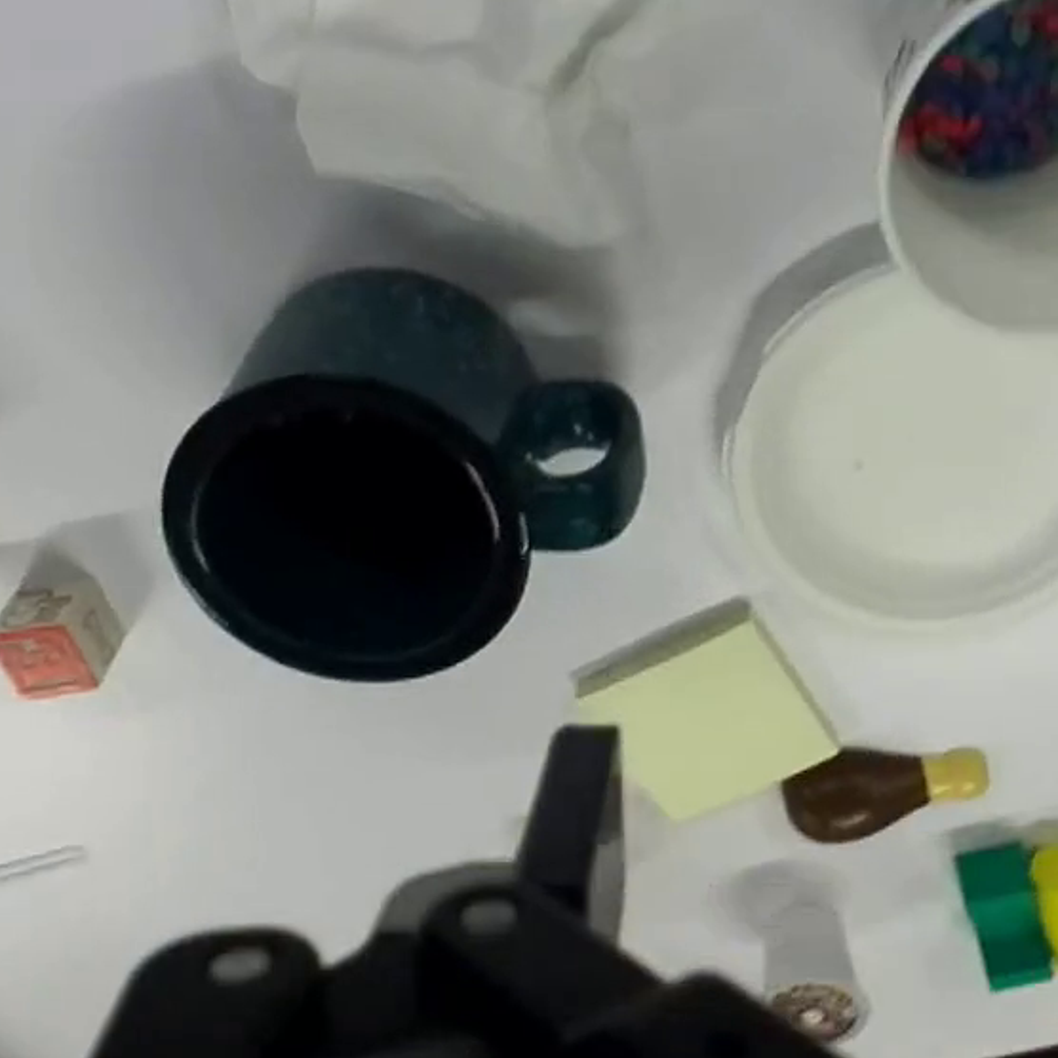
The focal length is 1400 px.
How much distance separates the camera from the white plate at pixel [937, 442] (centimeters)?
48.8 centimeters
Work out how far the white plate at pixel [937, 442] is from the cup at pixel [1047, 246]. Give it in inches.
4.7 inches
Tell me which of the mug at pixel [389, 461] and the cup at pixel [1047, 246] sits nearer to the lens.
The cup
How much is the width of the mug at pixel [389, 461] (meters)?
0.094 meters
